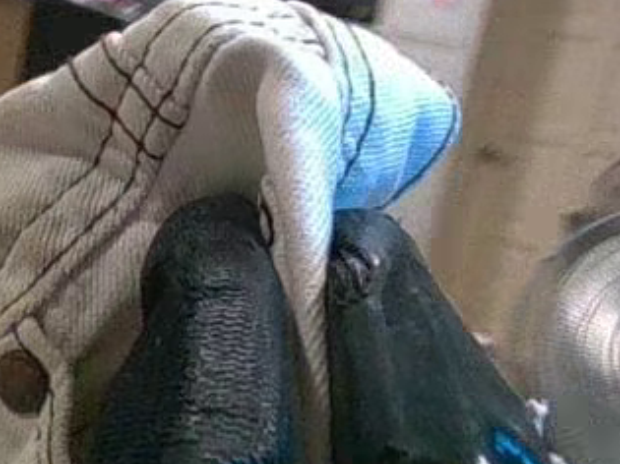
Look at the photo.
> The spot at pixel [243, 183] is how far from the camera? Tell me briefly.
3.7 inches from the camera.
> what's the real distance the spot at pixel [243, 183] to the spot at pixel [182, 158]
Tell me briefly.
I get 0.4 inches.
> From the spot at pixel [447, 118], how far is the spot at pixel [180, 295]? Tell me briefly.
Around 2.1 inches.
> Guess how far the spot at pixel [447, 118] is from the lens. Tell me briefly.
Its depth is about 4.2 inches.
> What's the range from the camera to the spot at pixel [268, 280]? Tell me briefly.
It's roughly 3.0 inches from the lens.
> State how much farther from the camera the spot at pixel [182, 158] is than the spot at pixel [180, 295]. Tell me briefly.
The spot at pixel [182, 158] is 1.1 inches farther back.
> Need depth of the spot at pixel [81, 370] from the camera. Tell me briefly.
Close to 3.8 inches.
